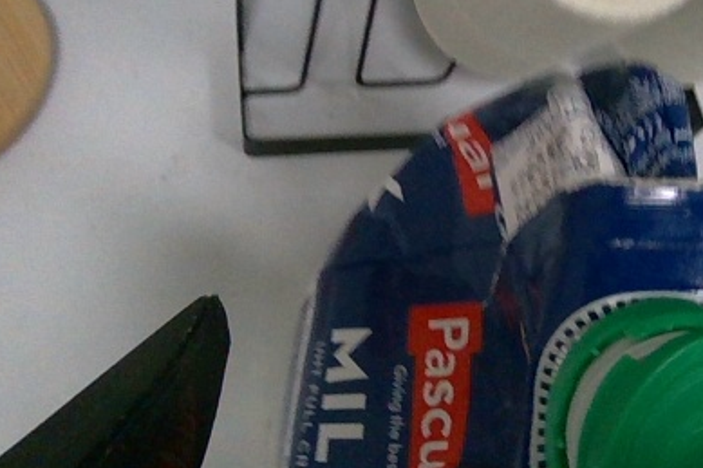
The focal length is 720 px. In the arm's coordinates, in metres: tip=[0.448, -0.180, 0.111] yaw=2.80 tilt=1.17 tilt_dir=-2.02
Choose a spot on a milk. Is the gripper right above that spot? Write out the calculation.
Milk: at (409, 414)
Spot straight below the gripper: (506, 303)
Gap right in the picture ≈ -0.002 m
Gap up in the picture ≈ -0.002 m
Picture right, in the arm's axes = (cos(yaw), sin(yaw)) = (cos(2.80), sin(2.80)) = (-0.942, 0.335)
Picture up, in the arm's axes = (-sin(yaw), cos(yaw)) = (-0.335, -0.942)
Move = gap right × picture right + gap up × picture up = -0.002 × (-0.942, 0.335) + (-0.002) × (-0.335, -0.942) = (0.003, 0.001) m
Goal = tip + move = (0.448, -0.180) + (0.003, 0.001) = (0.451, -0.179) m
Distance to move = √(0.003² + 0.001²) = 0.003 m
Lined up (within 0.02 m)? 0.003 < 0.02, so yes
